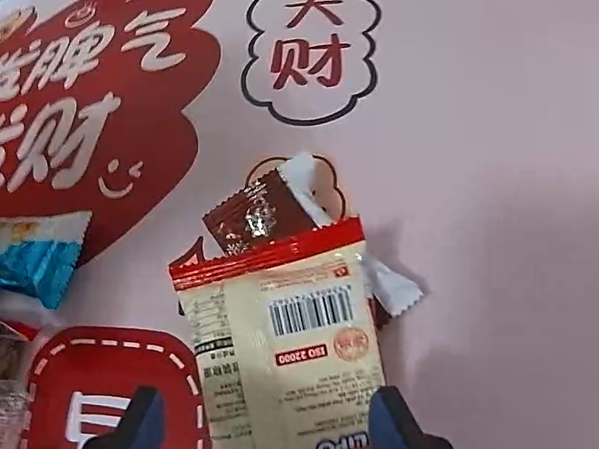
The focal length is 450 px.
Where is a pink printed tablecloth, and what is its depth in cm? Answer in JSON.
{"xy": [560, 140], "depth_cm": 18.1}
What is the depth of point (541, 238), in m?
0.163
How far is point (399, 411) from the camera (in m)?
0.102
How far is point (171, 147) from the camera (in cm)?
22.2
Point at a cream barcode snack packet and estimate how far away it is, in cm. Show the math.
Location: (288, 346)
Edge pixels: (201, 373), (376, 335)
Span in pixels = sqrt((376 - 201)^2 + (373 - 335)^2) = 179 px
True span ≈ 5.7 cm
Distance from the camera = focal length * true span / span in pixels = 450 * 5.7 / 179 = 14.3 cm
